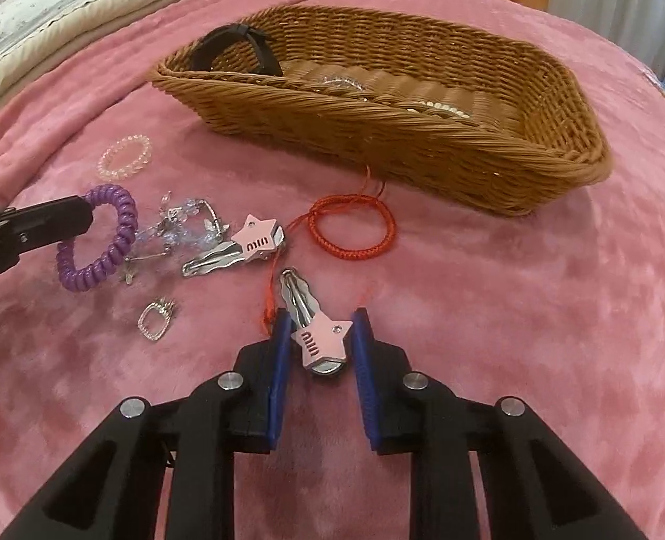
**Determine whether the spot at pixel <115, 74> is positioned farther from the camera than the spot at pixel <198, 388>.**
Yes.

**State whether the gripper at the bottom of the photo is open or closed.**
Open, at least partly

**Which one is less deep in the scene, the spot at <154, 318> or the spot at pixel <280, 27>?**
The spot at <154, 318> is in front.

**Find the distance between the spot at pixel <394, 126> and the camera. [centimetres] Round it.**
Estimated at 12 centimeters.

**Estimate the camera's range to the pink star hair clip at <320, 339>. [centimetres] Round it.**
It's about 12 centimeters away.

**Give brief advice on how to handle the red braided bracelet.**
Lift gently, avoid snagging its cords

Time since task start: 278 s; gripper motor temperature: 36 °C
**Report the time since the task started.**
278 s

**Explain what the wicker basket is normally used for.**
It is normally used for holding and storing small items.

